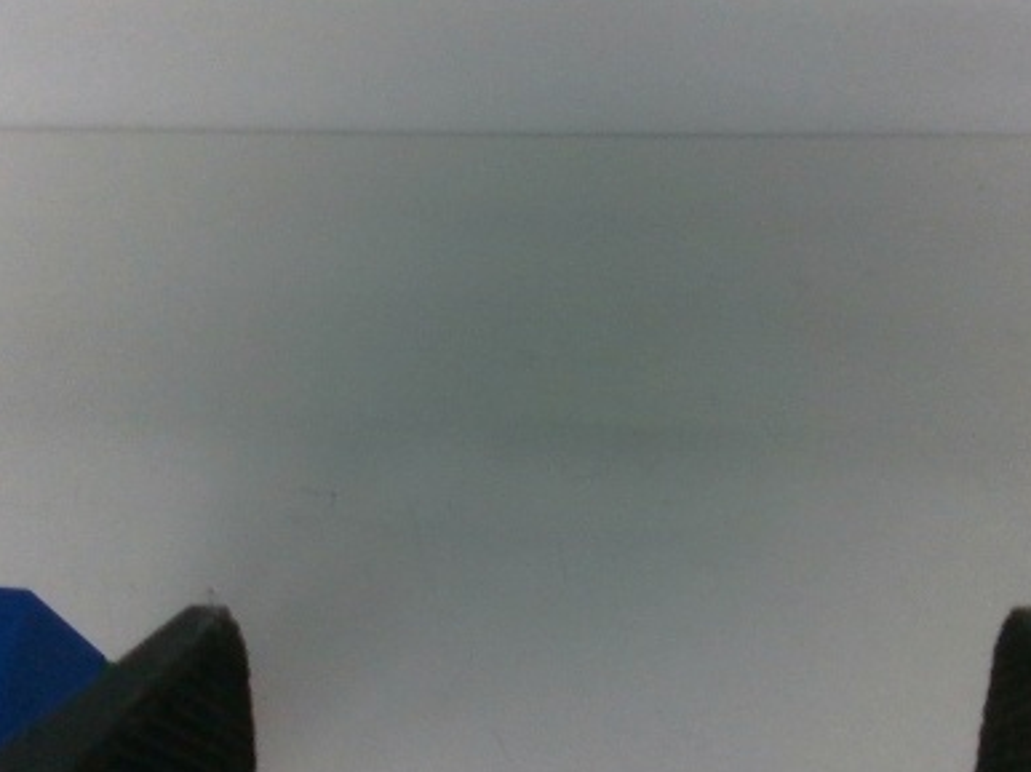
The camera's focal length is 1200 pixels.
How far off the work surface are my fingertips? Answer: 32.6 centimetres
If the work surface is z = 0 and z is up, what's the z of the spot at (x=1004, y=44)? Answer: 7.1 centimetres
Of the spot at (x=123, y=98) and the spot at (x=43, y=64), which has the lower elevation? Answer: The spot at (x=123, y=98)
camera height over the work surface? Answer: 44.2 centimetres
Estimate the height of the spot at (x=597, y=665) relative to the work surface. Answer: 0.0 centimetres
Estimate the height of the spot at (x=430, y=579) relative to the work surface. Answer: 0.0 centimetres
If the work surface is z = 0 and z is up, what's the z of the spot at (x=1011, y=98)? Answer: 3.9 centimetres
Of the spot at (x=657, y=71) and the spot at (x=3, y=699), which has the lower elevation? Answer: The spot at (x=657, y=71)
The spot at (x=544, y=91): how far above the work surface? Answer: 4.4 centimetres
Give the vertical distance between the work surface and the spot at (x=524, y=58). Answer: 6.5 centimetres
